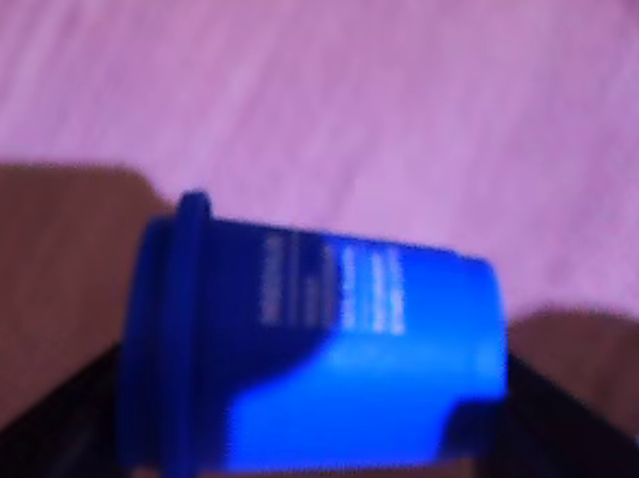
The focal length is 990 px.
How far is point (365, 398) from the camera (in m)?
0.101
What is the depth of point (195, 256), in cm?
10.1
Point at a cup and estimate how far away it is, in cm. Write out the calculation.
Location: (286, 350)
Edge pixels: (125, 332), (495, 406)
Size in the image = √((495 − 125)² + (406 − 332)²) = 377 px
True size ≈ 4.0 cm
Distance from the camera = focal length × true size / size in the image = 990 × 4.0 / 377 = 10.5 cm
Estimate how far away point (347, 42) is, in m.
0.269
